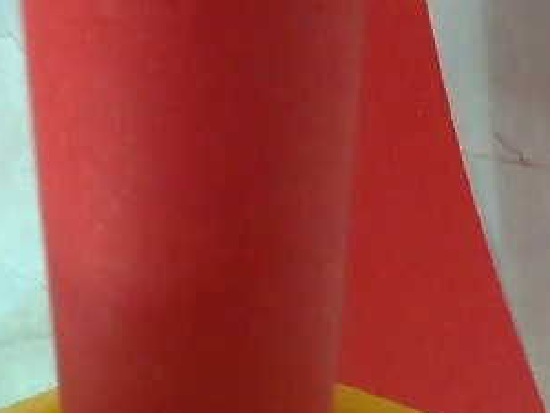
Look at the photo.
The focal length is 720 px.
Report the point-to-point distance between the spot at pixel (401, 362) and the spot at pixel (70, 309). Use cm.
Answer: Approximately 12.2 centimetres
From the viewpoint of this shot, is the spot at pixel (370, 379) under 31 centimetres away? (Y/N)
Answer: Y
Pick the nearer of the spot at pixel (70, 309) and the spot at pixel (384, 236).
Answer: The spot at pixel (70, 309)
